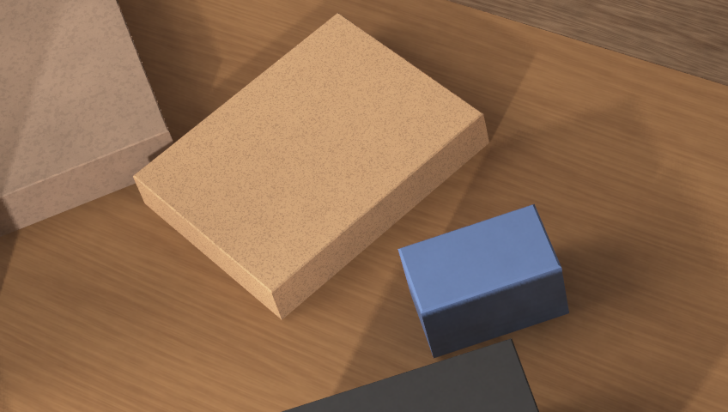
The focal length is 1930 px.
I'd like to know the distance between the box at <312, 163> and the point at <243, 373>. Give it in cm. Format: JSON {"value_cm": 13.7}
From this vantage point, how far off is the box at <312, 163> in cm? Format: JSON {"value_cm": 115.9}
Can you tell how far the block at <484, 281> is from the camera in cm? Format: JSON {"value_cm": 106.1}
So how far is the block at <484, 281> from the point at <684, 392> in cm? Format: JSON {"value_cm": 12.5}
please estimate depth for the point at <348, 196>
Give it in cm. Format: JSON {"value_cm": 113.9}
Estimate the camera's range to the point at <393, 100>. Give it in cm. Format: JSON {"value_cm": 117.8}
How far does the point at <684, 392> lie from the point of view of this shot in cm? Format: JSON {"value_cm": 105.1}
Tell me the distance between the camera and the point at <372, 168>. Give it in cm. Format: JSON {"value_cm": 114.8}
